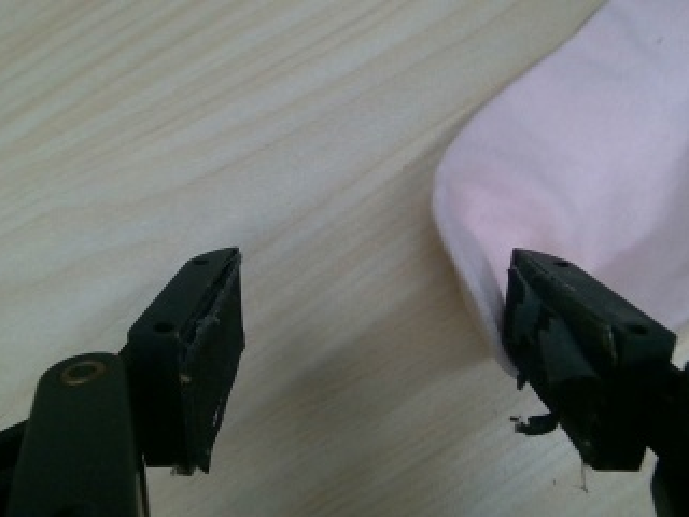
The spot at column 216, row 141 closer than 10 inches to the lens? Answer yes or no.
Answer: yes
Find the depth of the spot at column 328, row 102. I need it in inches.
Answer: 5.5 inches
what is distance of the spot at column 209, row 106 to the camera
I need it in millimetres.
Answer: 139 millimetres
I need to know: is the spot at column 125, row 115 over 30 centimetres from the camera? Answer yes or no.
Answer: no
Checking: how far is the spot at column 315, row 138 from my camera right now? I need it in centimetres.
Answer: 13.7 centimetres
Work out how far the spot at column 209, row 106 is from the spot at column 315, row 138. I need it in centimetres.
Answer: 3.4 centimetres
